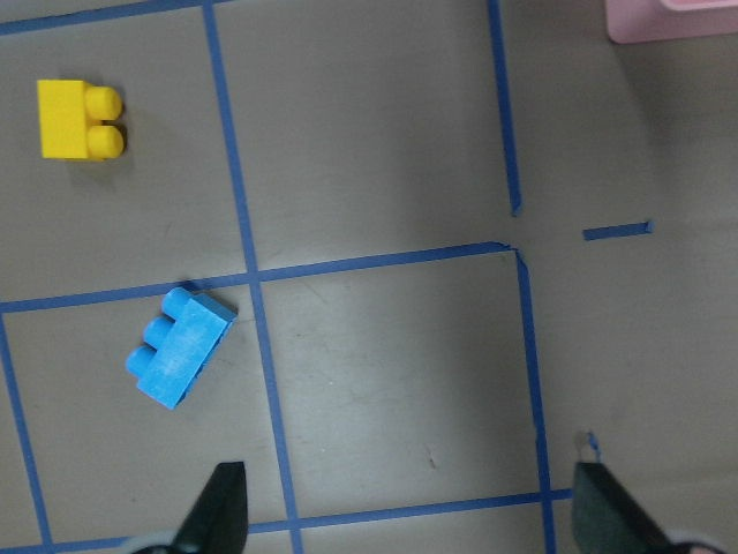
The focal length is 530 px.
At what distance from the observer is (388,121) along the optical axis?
0.463 metres

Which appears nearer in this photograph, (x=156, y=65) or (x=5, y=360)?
(x=156, y=65)

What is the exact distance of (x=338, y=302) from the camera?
483 millimetres

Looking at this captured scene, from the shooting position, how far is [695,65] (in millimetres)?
455

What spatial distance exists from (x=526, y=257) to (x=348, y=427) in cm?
22.4

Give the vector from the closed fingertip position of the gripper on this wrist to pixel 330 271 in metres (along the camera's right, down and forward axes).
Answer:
(-0.050, -0.064, 0.319)

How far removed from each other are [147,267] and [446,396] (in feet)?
0.971

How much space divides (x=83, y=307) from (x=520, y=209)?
0.403 metres

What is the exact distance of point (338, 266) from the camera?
0.479 m

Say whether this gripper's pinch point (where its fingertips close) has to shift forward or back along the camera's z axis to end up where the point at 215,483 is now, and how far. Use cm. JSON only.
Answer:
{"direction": "back", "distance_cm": 2.9}

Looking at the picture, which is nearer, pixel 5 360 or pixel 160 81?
pixel 160 81

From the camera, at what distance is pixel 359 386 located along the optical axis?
49.2 centimetres

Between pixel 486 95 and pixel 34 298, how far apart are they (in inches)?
17.42

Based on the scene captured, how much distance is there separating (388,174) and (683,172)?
257 mm

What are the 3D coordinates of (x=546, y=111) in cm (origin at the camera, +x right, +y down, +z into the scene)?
(15.0, -14.5, 46.1)

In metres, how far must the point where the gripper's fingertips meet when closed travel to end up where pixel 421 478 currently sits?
0.366

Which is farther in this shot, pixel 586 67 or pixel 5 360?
pixel 5 360

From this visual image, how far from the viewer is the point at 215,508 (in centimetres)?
12.0

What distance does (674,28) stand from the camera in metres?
0.398

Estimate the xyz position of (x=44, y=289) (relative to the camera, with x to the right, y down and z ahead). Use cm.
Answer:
(-29.7, 0.9, 48.4)

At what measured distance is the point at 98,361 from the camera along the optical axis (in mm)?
492

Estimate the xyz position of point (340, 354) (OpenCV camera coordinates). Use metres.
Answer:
(-0.029, 0.069, 0.488)

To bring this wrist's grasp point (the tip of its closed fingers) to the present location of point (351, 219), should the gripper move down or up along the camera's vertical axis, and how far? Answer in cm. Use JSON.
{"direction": "up", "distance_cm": 11.0}

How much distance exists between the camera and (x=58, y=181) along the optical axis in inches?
18.59

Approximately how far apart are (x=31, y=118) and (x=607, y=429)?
1.923 feet
